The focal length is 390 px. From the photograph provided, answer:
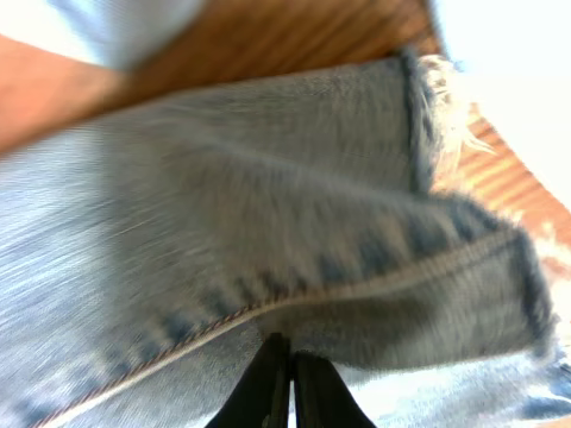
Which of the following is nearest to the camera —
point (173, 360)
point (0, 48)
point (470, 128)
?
point (0, 48)

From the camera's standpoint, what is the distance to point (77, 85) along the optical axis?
0.102 meters

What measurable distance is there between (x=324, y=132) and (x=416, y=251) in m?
0.053

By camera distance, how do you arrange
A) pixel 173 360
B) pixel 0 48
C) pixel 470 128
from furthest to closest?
pixel 173 360 → pixel 470 128 → pixel 0 48

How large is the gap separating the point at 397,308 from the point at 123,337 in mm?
98

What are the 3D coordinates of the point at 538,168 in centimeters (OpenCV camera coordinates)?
(8.6, -1.5, 12.9)

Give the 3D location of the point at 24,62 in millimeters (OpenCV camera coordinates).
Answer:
(-66, -39, 98)

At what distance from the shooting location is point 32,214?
116 mm

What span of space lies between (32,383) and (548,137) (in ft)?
0.650

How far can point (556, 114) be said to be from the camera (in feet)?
0.380

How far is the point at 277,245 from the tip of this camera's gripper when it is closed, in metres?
0.040

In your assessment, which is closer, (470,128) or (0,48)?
(0,48)

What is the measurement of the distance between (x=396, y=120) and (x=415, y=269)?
53 mm

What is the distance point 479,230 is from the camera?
0.138 m

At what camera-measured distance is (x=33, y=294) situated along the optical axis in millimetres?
128

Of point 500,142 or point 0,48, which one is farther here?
point 500,142

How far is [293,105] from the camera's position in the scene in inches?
4.28

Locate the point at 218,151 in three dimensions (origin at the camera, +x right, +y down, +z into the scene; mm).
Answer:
(-20, -18, 113)

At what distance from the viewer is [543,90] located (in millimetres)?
111

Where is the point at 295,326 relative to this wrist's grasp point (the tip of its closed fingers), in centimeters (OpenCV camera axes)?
(0.3, 0.5, 4.0)

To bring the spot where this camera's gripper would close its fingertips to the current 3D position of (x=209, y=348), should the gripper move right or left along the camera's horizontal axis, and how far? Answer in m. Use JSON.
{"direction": "left", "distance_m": 0.028}

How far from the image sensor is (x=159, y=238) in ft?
0.406

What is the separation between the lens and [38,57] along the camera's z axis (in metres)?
0.097

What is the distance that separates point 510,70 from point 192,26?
8.8 cm

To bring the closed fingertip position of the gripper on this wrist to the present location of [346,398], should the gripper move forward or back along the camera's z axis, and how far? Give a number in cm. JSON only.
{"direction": "back", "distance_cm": 3.3}

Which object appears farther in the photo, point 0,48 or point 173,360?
point 173,360

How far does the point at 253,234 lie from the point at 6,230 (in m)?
0.075
